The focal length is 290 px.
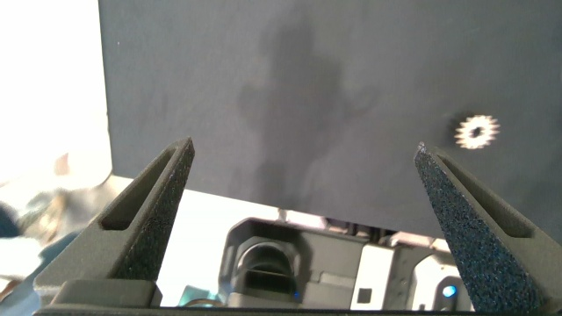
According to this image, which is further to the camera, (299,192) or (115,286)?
(299,192)

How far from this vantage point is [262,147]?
37.9 cm

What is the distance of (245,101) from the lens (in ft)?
1.163

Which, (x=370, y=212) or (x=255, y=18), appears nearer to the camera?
(x=255, y=18)

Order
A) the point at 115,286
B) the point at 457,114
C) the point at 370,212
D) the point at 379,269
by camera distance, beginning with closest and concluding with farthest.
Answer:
the point at 115,286
the point at 457,114
the point at 370,212
the point at 379,269

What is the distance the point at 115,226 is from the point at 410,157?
1.193ft

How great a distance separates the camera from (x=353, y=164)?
381 millimetres

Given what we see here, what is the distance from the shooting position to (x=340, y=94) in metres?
0.345

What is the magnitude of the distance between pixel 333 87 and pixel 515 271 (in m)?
0.295

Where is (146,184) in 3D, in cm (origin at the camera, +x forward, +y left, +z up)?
(9.4, 4.5, -0.9)

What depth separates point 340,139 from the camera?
36.8cm

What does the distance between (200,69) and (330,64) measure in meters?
0.154

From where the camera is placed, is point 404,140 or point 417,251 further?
point 417,251

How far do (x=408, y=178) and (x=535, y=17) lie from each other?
21.8cm

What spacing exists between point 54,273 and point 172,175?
0.139 ft

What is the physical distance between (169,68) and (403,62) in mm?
276

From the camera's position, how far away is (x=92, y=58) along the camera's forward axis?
1.122ft

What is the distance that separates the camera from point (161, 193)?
0.090 meters

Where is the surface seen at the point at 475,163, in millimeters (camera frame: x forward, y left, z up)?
(371, -256, -8)

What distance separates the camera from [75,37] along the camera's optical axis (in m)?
0.333

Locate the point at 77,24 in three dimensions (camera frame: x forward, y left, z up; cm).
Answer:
(32.7, 23.6, 15.5)

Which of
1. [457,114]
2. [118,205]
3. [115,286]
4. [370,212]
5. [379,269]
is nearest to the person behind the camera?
[115,286]

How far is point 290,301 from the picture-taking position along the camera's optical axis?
32.6 centimetres
